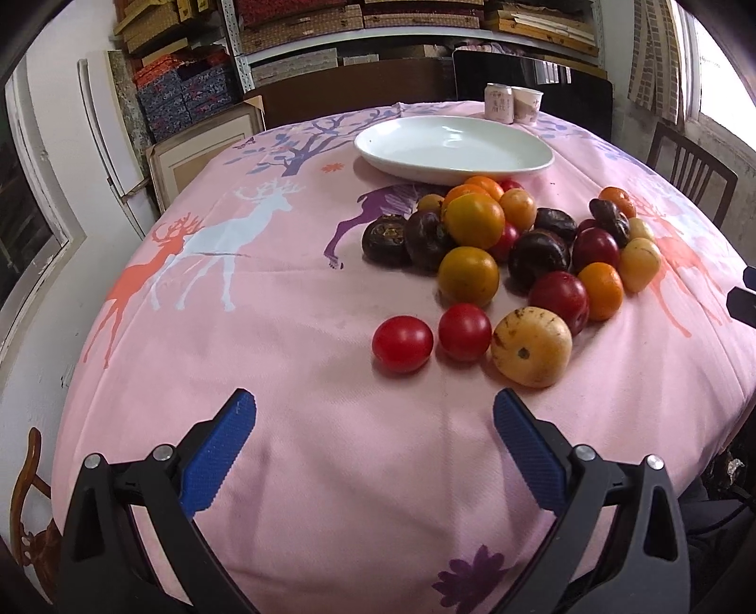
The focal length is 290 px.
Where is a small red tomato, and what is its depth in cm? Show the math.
Position in the image: (402, 342)
Edge pixels: (382, 364), (424, 322)
Span in the image = √((424 - 382)² + (364 - 322)²) = 59 px
Actual span ≈ 2.9 cm
Distance = focal length × actual span / span in the image = 290 × 2.9 / 59 = 14.3 cm
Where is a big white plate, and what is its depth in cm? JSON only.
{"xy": [437, 150], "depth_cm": 35.3}
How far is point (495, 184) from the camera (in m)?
0.223
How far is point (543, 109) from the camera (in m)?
0.978
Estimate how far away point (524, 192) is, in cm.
19.4
